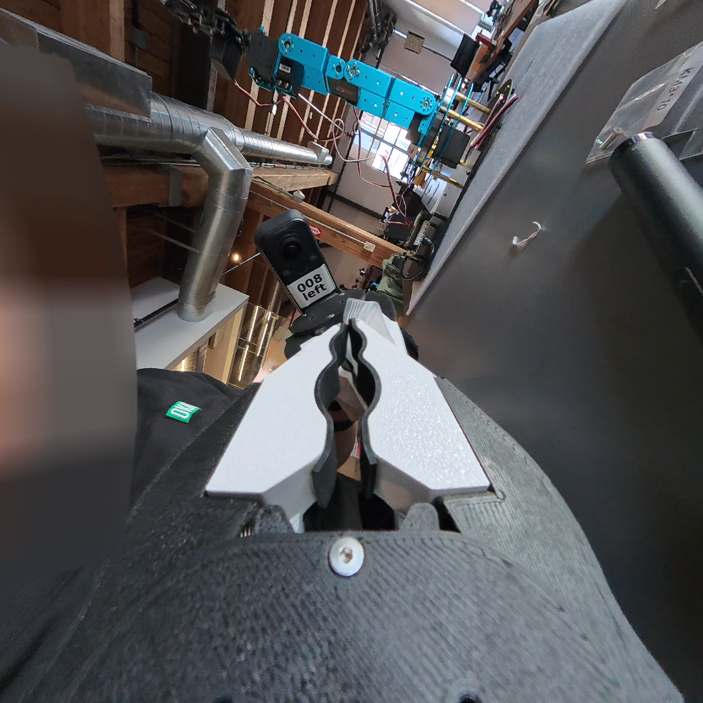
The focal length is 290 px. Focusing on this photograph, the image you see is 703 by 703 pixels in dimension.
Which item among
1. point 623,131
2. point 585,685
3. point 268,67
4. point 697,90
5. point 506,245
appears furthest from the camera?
point 268,67

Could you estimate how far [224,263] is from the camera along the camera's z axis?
324.9cm

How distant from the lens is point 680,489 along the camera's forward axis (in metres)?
0.077

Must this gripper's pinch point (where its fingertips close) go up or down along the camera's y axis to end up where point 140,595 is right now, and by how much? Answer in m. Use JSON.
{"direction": "down", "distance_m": 0.053}

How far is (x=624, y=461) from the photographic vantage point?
0.092 m

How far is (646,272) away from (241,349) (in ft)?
16.716

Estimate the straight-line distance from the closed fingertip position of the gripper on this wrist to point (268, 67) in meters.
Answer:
0.462

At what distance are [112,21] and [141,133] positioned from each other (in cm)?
68.2

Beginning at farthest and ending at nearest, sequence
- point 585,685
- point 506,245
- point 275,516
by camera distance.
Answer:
point 506,245 → point 275,516 → point 585,685

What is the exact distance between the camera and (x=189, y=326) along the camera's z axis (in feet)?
10.953

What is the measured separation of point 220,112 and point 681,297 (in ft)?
16.446

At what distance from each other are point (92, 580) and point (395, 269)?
1.585 meters

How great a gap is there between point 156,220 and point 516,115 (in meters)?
3.993

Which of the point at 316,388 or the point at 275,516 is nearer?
the point at 275,516

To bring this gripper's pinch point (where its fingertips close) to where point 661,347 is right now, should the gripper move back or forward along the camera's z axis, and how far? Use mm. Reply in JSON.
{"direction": "back", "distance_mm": 58}

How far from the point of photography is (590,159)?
6.57 inches

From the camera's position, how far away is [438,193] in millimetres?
2425

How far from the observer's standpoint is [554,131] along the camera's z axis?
22.8cm

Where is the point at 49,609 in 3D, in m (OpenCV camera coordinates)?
(-0.174, 0.149, 0.170)

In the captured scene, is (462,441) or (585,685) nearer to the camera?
(585,685)

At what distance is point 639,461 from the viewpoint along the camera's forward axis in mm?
88

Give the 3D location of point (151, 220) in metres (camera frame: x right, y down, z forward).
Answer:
(-2.197, -1.434, 3.232)

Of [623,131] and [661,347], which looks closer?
[661,347]

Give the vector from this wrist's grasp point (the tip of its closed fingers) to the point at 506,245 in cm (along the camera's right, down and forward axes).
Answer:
(12.1, -6.9, 7.5)

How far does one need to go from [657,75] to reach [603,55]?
3.76 inches

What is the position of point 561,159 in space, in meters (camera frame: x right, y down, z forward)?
(0.143, -0.131, 0.201)

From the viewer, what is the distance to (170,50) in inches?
105.57
